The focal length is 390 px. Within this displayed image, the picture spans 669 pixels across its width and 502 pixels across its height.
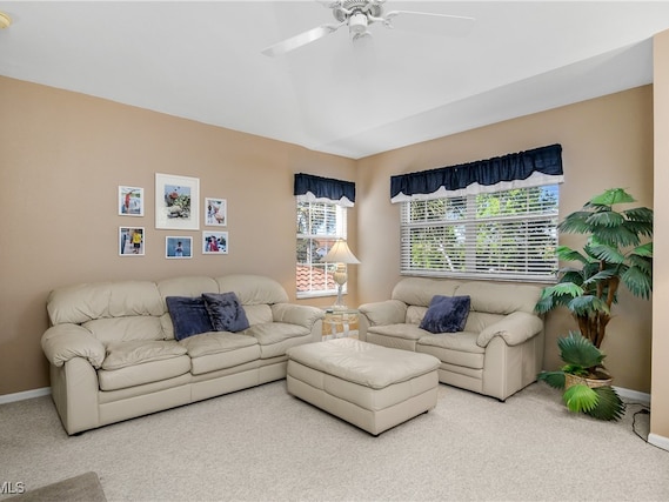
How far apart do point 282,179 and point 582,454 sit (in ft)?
13.2

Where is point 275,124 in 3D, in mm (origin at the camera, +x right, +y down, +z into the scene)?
(-679, -1457, 4418)

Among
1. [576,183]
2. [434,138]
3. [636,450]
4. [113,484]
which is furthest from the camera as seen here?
[434,138]

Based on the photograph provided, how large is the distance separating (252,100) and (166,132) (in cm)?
100

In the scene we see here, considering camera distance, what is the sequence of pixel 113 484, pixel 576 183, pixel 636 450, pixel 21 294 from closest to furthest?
pixel 113 484, pixel 636 450, pixel 21 294, pixel 576 183

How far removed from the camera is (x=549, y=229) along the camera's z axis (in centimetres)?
399

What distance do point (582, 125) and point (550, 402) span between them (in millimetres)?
2557

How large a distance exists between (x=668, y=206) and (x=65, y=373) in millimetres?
4090

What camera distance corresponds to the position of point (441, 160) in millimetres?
4848

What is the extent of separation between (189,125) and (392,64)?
2.26 meters

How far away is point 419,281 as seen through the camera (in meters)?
4.72

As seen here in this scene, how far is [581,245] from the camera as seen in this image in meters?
3.74

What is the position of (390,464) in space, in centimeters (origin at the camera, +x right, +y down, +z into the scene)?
(33, 126, 230)

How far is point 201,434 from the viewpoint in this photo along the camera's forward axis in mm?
2638

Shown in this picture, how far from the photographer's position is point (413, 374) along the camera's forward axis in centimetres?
279

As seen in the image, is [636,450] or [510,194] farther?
[510,194]

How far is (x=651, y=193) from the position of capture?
11.0 ft

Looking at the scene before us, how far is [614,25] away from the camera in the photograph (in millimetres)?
2681

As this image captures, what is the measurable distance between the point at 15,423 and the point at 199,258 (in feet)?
6.91

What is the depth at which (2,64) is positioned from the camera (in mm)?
2953

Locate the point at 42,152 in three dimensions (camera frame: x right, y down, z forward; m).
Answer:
(-2.56, -0.87, 3.30)

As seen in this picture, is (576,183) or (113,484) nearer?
(113,484)

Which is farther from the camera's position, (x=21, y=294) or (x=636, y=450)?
(x=21, y=294)
